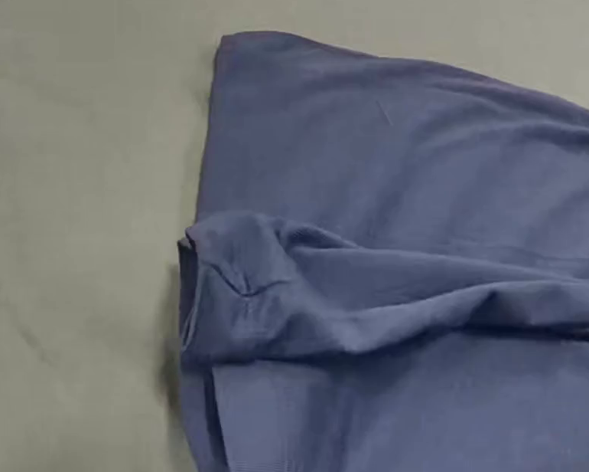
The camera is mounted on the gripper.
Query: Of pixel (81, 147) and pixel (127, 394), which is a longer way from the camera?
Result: Pixel (81, 147)
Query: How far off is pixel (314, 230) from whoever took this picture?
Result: About 16.5 centimetres
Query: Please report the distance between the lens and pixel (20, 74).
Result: About 24.1 centimetres
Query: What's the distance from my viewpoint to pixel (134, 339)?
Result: About 14.0 centimetres
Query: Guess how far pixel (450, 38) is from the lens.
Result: About 34.6 centimetres
